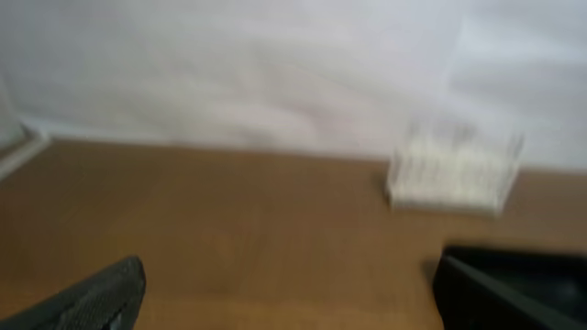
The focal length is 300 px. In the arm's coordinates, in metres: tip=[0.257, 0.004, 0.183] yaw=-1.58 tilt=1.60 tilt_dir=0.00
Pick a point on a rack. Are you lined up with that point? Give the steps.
Rack: pixel (451, 172)
Where the gripper would land, going straight down: below the picture
Error right in the picture ≈ 0.247 m
Error up in the picture ≈ 0.340 m
Picture right, in the arm's axes = (cos(yaw), sin(yaw)) = (cos(-1.58), sin(-1.58)) = (-0.009, -1.000)
Picture up, in the arm's axes = (-sin(yaw), cos(yaw)) = (1.000, -0.009)
Move = error right × picture right + error up × picture up = 0.247 × (-0.009, -1.000) + 0.340 × (1.000, -0.009) = (0.338, -0.250) m
Target = tip + move = (0.257, 0.004) + (0.338, -0.250) = (0.595, -0.246) m
Length of the move = √(0.338² + (-0.250)²) = 0.420 m
Lined up (within 0.02 m)? 0.420 ≥ 0.02, so no
